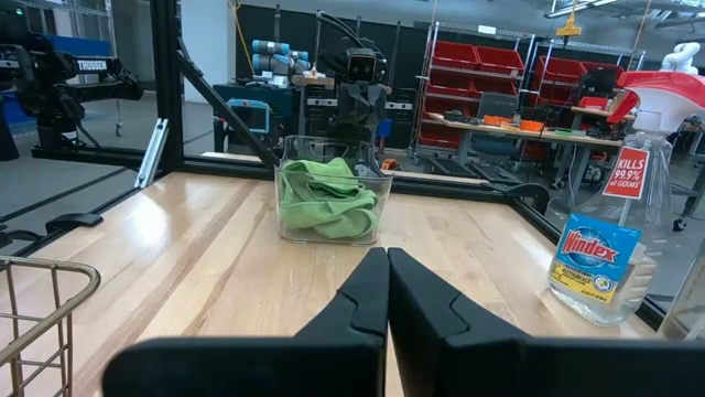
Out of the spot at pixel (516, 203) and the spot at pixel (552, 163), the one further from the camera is the spot at pixel (552, 163).
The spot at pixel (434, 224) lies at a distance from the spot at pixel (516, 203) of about 0.8 feet.
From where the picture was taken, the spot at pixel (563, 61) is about 12.0 feet away.
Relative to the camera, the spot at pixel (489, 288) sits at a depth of 1.5 feet.
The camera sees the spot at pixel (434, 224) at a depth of 2.0 feet.
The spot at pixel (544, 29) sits 12.9 feet from the camera.
